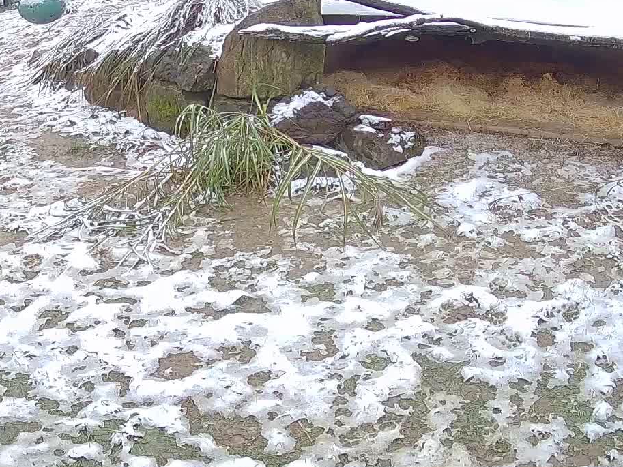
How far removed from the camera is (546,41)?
4730 millimetres

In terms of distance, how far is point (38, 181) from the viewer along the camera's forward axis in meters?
4.78

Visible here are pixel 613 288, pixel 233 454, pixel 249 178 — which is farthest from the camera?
pixel 249 178

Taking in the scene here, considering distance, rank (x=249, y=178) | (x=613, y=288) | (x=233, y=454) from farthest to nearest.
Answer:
(x=249, y=178) → (x=613, y=288) → (x=233, y=454)

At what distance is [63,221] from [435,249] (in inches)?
70.4

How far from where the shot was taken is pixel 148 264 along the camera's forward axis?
3.85 meters

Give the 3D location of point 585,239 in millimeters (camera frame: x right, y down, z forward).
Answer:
(1191, 27, 4096)

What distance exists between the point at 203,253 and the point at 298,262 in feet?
1.43

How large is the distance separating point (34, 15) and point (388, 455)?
4.50 metres

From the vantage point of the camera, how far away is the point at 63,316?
3.44 meters

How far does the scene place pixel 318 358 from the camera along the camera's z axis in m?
3.19

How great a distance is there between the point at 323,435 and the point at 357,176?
182 cm

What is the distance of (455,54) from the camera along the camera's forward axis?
17.8 feet

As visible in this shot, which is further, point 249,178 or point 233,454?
point 249,178

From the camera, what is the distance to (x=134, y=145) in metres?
5.30

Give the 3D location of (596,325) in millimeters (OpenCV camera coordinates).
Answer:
(1037, 341, 3435)

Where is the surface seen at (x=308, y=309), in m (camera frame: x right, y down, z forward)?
(-0.02, 0.30, 3.50)

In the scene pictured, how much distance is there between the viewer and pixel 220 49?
519 centimetres

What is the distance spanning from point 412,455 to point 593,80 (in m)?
3.16

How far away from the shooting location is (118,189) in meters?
4.44

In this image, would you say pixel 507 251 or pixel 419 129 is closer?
pixel 507 251

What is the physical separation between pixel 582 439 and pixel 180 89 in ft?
11.0
